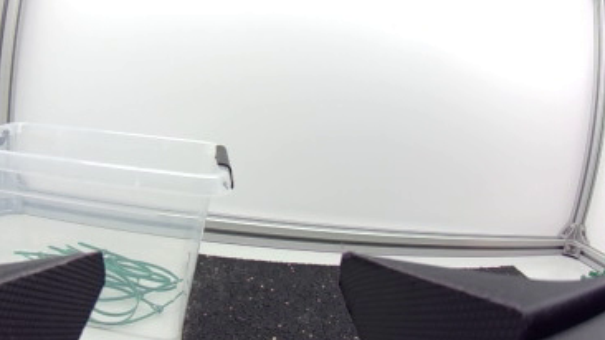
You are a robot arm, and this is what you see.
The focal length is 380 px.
Need depth of point (x=447, y=70) from the camera.
=> 668 millimeters
What is the direct line distance between point (x=447, y=70) and point (x=65, y=297)?
=> 722 millimeters
What's the range from the camera to point (x=146, y=175)?
=> 263 millimeters
